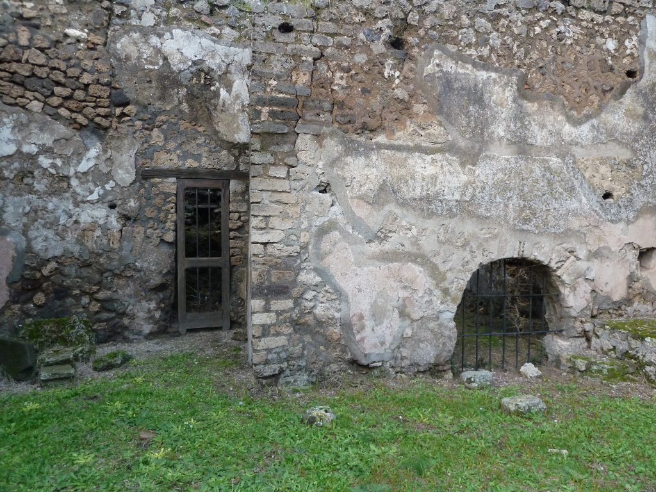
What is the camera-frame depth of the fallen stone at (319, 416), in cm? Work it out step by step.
Edge pixels: (302, 416), (336, 416)
Physical size across the line of sight ≈ 23.0 cm
Size in pixels = 336 − 302 = 34 px
Focal length ≈ 480 px
Distance = focal length × physical size / size in pixels = 480 × 23.0 / 34 = 324.7 cm
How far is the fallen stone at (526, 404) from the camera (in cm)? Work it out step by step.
Edge pixels: (501, 407), (544, 402)
Physical size across the line of sight ≈ 31.7 cm
Size in pixels = √((544 − 501)² + (407 − 402)²) = 43 px
Distance = focal length × physical size / size in pixels = 480 × 31.7 / 43 = 353.9 cm
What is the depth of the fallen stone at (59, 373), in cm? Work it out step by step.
Edge pixels: (38, 375), (75, 369)
Physical size across the line of sight ≈ 32.0 cm
Size in pixels = √((75 − 38)² + (375 − 369)²) = 37 px
Distance = focal length × physical size / size in pixels = 480 × 32.0 / 37 = 415.1 cm
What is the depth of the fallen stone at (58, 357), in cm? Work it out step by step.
Edge pixels: (37, 358), (73, 354)
Physical size across the line of sight ≈ 33.0 cm
Size in pixels = √((73 − 37)² + (358 − 354)²) = 36 px
Distance = focal length × physical size / size in pixels = 480 × 33.0 / 36 = 440.0 cm
